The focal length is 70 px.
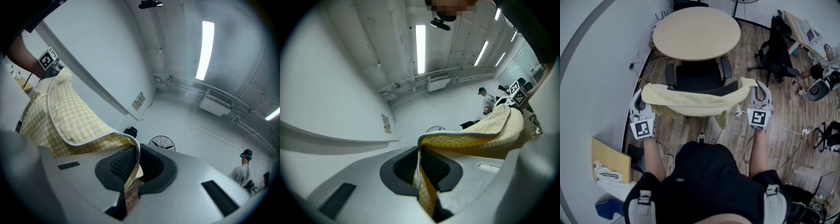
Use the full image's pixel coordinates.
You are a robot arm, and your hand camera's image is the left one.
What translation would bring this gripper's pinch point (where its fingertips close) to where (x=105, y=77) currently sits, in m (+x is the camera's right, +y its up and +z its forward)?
(-0.634, 0.702, 1.008)

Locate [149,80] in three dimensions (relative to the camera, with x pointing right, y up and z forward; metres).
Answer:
(0.367, 1.108, 2.249)

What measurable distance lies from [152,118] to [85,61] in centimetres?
250.2

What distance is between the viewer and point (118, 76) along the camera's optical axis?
131.2 cm

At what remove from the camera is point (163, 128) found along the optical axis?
223.3cm

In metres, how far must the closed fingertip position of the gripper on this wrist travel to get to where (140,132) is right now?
2.469

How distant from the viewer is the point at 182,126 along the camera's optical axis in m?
2.033

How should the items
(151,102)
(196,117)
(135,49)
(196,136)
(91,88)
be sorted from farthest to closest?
(151,102) → (196,117) → (196,136) → (135,49) → (91,88)

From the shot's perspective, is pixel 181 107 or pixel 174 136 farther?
pixel 181 107

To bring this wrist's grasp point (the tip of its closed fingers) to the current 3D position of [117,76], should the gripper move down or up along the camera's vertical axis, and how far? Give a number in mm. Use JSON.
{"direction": "up", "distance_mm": 787}

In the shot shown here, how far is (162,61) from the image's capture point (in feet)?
5.011

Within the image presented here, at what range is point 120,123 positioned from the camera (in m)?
2.043

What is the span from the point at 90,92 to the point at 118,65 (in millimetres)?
791

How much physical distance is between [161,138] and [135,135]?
979 millimetres

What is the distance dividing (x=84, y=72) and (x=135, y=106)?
164.3cm

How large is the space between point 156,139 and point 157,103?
146.4cm

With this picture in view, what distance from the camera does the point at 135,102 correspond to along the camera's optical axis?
6.788ft

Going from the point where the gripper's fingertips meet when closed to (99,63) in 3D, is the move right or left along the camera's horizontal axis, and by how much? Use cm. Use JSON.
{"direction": "left", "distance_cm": 69.5}

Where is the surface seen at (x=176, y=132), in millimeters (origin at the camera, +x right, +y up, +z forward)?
(1247, -720, 2026)

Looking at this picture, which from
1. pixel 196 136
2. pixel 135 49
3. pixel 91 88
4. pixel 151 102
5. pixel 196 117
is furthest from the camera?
pixel 151 102

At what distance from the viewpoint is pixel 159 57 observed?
62.23 inches

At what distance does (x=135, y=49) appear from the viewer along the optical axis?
4.274ft

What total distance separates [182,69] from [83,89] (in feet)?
8.629

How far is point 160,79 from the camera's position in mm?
2304

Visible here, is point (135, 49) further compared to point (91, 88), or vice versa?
point (135, 49)

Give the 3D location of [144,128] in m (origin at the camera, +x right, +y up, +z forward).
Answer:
(0.205, -0.656, 2.464)
